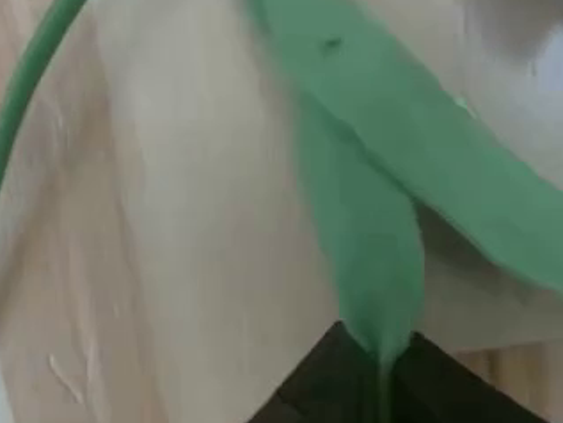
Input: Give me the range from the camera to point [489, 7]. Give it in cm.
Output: 10.0 centimeters.
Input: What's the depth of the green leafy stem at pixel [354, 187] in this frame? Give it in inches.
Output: 3.9 inches.
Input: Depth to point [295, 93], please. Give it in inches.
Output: 4.1 inches.
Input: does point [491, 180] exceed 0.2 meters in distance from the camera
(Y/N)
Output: N.
